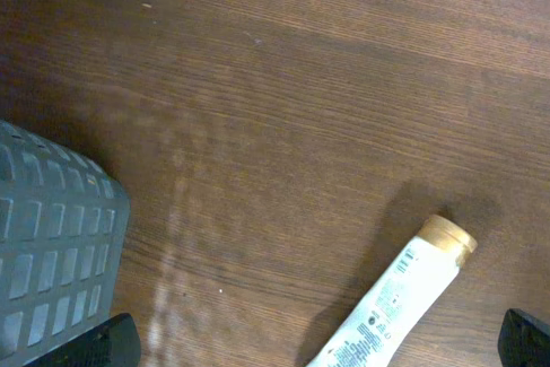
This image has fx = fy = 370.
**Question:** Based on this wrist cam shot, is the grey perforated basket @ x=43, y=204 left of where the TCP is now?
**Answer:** Yes.

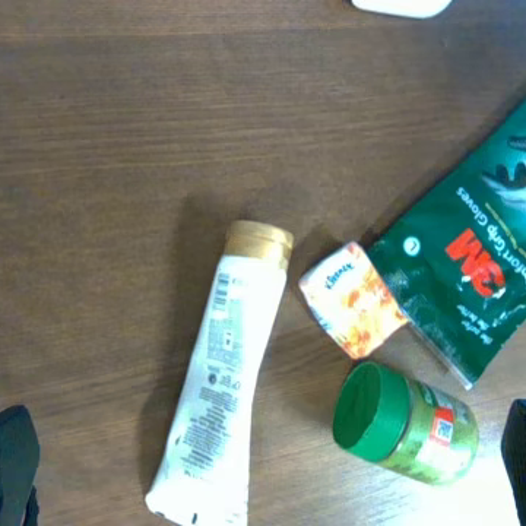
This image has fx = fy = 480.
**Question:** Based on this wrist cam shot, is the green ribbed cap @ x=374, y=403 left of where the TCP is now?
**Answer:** No.

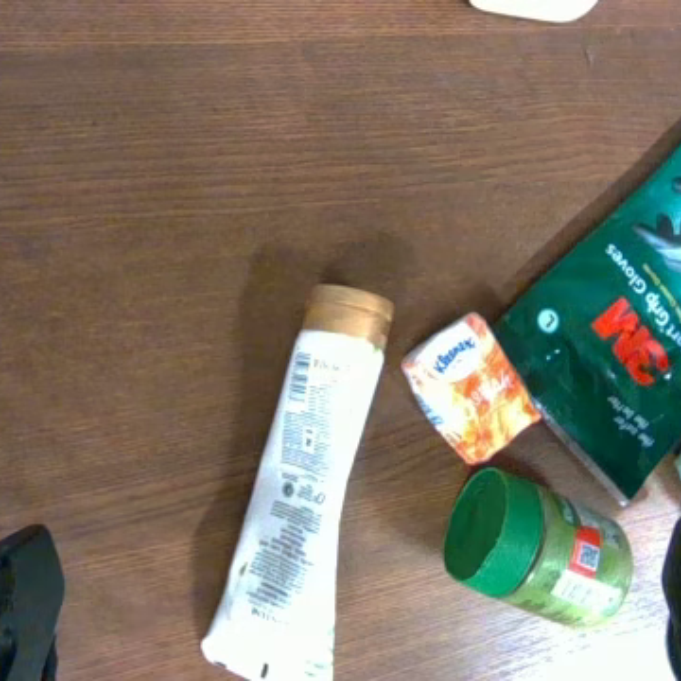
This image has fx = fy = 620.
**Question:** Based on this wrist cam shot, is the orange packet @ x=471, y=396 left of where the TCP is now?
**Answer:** No.

